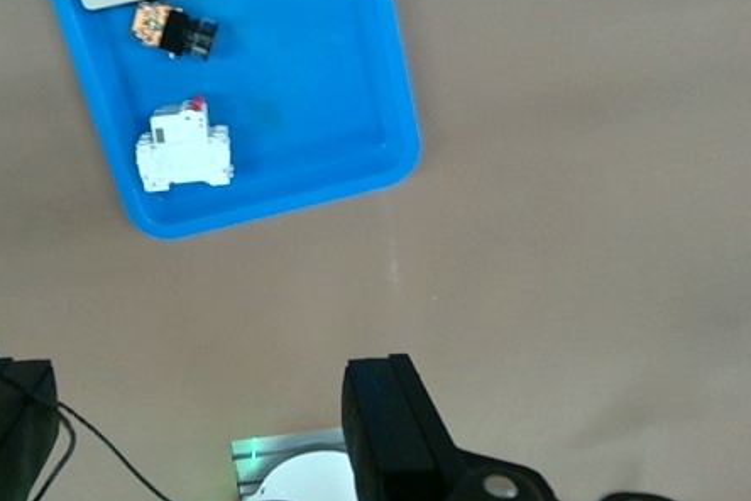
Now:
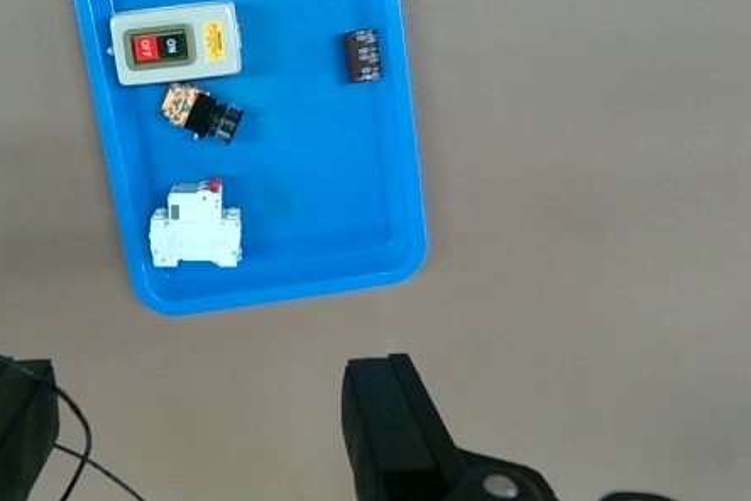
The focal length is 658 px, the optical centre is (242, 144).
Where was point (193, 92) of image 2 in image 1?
[163, 9]
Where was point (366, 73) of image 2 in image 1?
out of view
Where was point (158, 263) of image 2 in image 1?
[149, 188]
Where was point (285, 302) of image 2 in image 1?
[282, 214]
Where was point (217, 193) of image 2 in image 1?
[200, 112]
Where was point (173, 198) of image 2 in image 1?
[156, 122]
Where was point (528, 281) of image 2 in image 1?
[527, 170]
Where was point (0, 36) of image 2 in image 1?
out of view
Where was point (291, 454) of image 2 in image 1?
[304, 359]
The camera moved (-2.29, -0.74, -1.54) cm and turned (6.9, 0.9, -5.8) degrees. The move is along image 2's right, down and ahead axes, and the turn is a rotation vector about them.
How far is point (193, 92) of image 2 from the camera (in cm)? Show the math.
In image 1: (163, 9)
Lens distortion: small
Corrected for the turn = (163, 9) rotated by (-6.9, -0.9, 5.8) degrees = (164, 82)
Disparity in x = 164 - 193 = -29 px
Pixels from centre = 164 - 242 = -78 px
Depth = (focal length × move right - pixels from centre × move ahead) / disparity = (658 × (-2.29) - (-78) × (-1.54)) / (-29) = (-1506.82 - 120.12) / (-29) = -1626.94 / (-29) = 56.1 cm
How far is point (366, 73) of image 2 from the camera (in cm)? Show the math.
In image 1: out of view, so can't triangulate
Depth ≈ 54.8 cm
